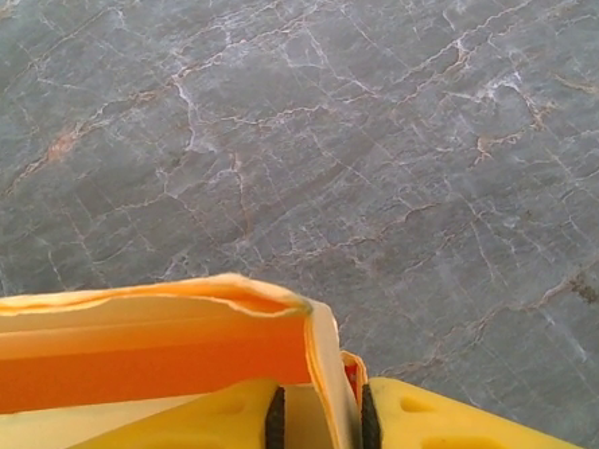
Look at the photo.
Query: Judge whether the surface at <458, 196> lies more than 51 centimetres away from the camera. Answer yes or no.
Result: No
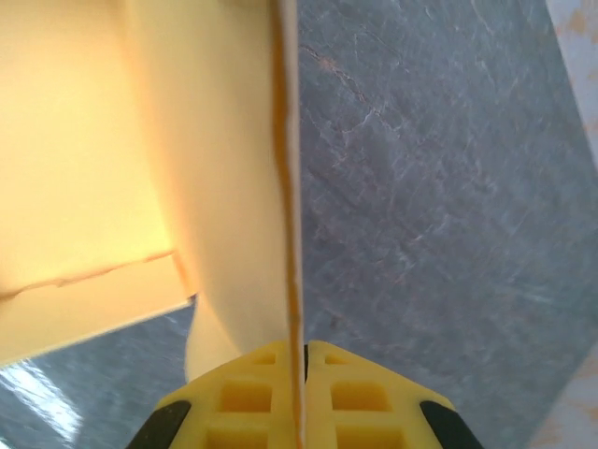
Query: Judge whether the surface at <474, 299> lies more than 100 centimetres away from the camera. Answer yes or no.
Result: No
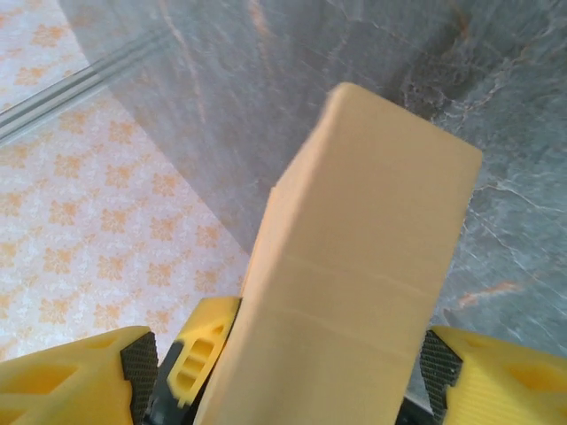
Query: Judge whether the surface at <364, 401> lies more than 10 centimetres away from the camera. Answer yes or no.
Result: No
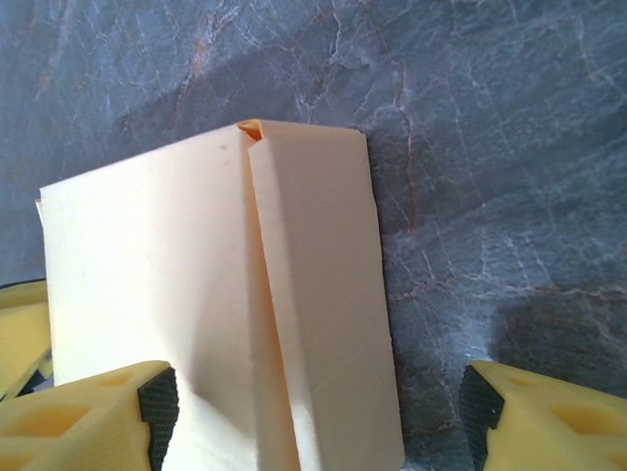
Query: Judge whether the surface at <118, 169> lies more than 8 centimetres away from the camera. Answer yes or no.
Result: Yes
